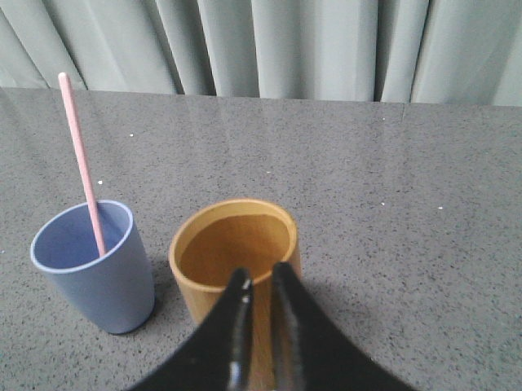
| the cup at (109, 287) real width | 7 cm |
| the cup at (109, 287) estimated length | 11 cm |
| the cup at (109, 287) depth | 31 cm |
